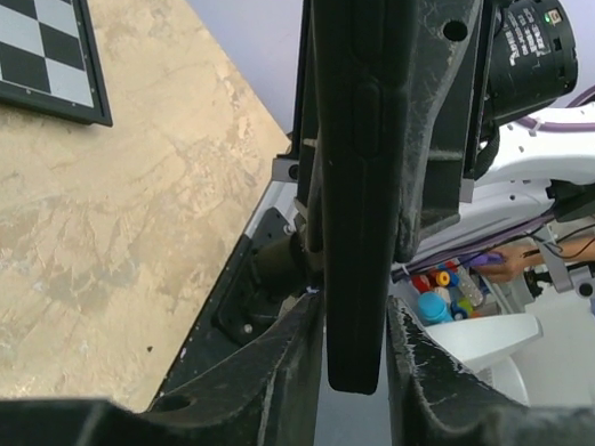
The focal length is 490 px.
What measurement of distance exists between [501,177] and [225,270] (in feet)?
0.998

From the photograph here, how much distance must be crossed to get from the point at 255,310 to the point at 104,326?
0.161m

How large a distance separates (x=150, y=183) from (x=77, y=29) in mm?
151

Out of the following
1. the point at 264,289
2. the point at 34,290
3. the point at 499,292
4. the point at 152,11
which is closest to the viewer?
the point at 34,290

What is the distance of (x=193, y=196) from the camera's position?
1.811ft

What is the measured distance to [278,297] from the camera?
56.6 cm

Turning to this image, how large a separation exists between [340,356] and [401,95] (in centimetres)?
6.3

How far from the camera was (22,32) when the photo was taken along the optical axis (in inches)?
17.04

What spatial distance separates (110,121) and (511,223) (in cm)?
59.4

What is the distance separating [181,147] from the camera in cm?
56.7

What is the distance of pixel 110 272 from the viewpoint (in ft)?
1.428

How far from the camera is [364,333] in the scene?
0.105 metres

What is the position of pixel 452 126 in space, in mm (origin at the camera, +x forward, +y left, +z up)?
(167, -55, 34)

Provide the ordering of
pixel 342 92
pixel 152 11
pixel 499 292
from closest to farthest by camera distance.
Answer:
pixel 342 92 → pixel 152 11 → pixel 499 292

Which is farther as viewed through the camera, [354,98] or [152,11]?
[152,11]

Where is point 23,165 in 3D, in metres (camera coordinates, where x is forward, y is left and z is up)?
(0.413, 0.206, 0.044)

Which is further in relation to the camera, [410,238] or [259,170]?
[259,170]

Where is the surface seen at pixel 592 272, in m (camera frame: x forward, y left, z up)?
(0.780, -0.511, -0.086)

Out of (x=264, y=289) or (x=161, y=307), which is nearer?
(x=161, y=307)

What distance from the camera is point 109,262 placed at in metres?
0.439

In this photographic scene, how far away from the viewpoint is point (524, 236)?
765mm

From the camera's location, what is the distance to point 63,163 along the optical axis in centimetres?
44.1
